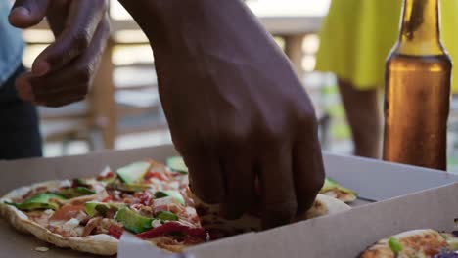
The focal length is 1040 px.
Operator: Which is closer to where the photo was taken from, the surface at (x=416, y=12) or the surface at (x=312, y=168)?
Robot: the surface at (x=312, y=168)
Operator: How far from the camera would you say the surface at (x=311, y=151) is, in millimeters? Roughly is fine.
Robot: 628 millimetres
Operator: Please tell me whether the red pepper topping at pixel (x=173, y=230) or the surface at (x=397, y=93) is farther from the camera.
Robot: the surface at (x=397, y=93)
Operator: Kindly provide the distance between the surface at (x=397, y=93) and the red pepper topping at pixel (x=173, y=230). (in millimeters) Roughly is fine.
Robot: 235 millimetres
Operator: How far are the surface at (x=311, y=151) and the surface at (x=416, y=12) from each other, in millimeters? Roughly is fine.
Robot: 250 millimetres
